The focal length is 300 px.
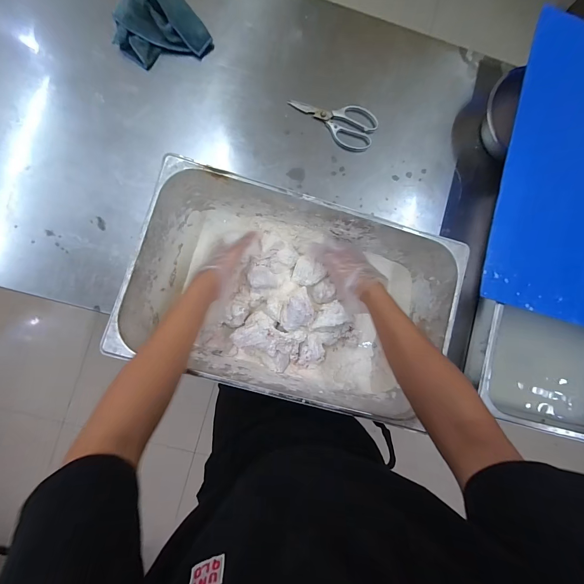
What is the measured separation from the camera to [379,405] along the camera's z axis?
0.519 m

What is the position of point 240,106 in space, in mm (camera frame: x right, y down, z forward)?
(-113, -407, 647)

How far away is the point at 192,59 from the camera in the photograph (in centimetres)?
63.3

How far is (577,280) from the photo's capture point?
0.593 m

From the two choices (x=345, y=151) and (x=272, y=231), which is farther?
(x=345, y=151)

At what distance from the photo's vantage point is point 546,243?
2.226 feet

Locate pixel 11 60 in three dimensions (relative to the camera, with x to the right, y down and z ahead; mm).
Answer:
(-606, -500, 639)

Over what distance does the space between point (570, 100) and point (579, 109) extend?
2.8 centimetres

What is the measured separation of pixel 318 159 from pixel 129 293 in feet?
1.522

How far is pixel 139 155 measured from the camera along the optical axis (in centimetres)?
62.9

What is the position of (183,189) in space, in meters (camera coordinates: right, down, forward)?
(-0.187, -0.176, 0.508)

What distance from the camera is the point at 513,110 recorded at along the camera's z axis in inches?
23.18

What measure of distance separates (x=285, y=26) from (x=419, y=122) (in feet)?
1.186

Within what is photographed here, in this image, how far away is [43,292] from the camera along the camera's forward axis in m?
0.550

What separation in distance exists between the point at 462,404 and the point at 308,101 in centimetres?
64.5

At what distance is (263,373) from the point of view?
0.522 meters

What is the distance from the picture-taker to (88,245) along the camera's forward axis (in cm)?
57.9

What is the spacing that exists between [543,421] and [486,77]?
0.766 m

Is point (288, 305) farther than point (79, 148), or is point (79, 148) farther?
point (79, 148)

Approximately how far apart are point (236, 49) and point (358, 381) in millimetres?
755

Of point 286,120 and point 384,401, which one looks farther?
point 286,120
